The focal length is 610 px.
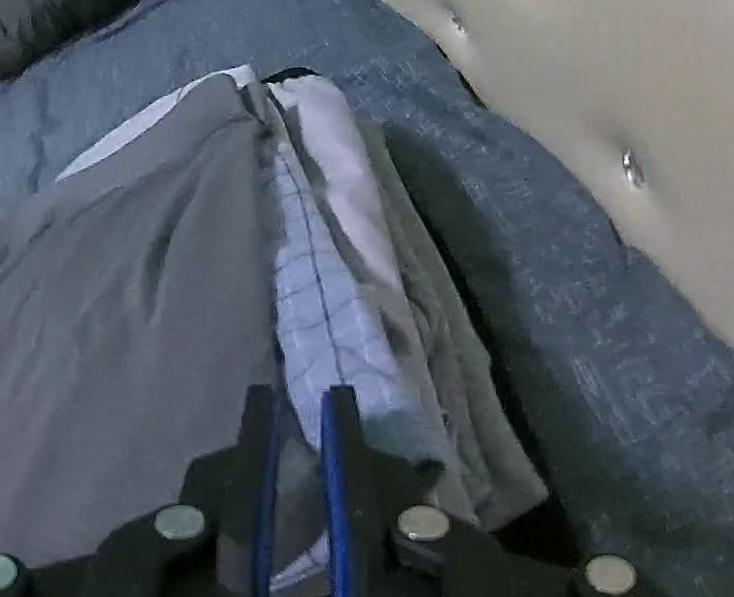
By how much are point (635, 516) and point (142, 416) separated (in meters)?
0.20

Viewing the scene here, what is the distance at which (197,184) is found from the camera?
23.4 cm

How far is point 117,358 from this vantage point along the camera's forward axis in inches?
7.14

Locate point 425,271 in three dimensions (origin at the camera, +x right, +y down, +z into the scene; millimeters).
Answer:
(25, -12, 263)

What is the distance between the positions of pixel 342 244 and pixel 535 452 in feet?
0.43

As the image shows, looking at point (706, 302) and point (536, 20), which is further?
point (536, 20)

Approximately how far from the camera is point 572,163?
1.155 ft

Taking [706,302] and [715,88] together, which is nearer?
[715,88]

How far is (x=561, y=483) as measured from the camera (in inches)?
9.68

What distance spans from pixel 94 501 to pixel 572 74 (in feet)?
0.97

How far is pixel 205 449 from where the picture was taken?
0.486ft

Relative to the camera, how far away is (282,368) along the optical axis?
0.16 m

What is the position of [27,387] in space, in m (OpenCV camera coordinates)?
(-0.118, 0.034, 0.188)

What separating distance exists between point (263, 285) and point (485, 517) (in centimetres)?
11.2

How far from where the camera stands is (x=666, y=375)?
0.26 m

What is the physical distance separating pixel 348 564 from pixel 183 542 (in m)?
0.02

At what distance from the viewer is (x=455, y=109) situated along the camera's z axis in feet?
1.28

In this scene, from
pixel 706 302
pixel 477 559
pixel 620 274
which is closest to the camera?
pixel 477 559

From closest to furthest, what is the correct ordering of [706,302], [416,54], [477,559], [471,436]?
[477,559] < [471,436] < [706,302] < [416,54]

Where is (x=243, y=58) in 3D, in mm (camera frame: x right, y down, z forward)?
(-123, -244, 577)

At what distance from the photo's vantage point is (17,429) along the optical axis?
17.4 centimetres

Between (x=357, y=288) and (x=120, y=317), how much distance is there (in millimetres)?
82

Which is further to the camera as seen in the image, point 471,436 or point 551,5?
point 551,5
